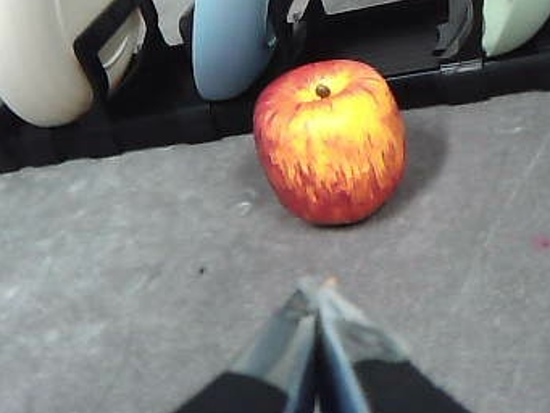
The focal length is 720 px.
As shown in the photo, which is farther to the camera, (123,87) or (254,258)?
(123,87)

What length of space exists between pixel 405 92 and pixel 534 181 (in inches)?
4.16

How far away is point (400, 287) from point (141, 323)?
12.2 cm

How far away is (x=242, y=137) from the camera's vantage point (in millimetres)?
451

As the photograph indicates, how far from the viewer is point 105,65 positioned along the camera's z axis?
0.48 metres

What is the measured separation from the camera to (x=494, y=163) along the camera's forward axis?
0.35m

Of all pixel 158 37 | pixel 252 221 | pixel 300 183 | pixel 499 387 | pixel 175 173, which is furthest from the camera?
pixel 158 37

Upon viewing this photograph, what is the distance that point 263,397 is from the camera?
0.300 feet

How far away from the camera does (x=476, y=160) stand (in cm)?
35.8

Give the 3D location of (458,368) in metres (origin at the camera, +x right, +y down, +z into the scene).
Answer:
(0.067, 0.059, 0.267)

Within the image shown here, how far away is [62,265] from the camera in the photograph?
15.89 inches

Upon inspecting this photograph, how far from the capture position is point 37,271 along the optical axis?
405 mm

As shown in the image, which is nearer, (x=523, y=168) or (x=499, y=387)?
(x=499, y=387)

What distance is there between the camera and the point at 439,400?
0.298 ft

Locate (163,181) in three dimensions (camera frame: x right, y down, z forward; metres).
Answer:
(-0.066, -0.015, 0.439)

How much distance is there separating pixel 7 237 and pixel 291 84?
211 mm

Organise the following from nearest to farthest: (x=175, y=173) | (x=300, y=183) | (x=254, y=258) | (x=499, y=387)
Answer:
(x=499, y=387) → (x=300, y=183) → (x=254, y=258) → (x=175, y=173)

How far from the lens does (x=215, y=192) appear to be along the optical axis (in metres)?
0.41

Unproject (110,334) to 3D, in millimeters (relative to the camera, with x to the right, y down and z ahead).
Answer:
(-75, 59, 345)

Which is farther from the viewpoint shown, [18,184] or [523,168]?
[18,184]

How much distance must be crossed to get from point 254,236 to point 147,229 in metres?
0.07

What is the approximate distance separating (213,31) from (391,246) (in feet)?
0.48

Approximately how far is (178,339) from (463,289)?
0.13 meters
